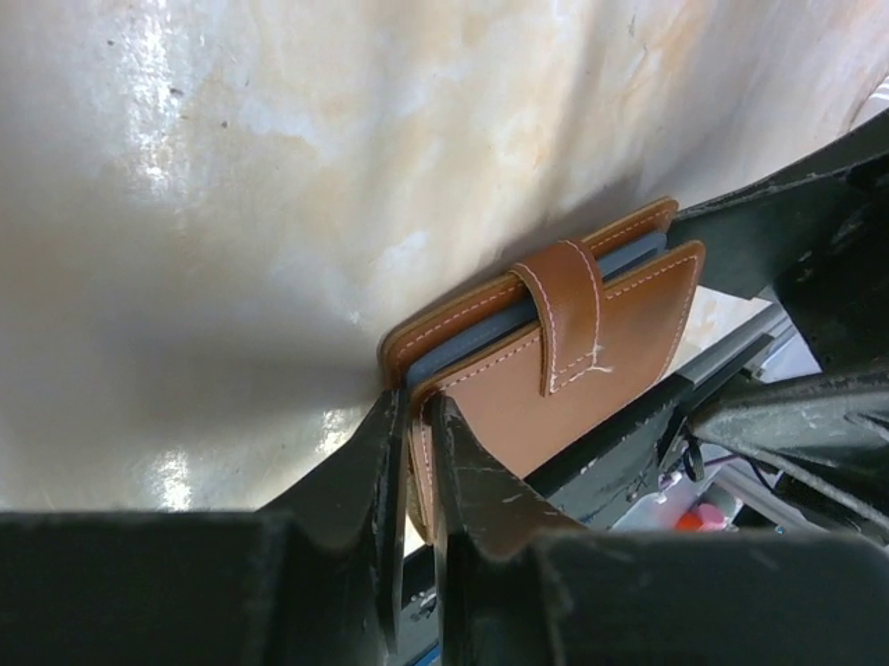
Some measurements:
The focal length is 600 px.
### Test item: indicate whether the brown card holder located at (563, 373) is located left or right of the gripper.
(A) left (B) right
B

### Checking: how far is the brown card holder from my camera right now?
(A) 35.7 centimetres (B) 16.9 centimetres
B

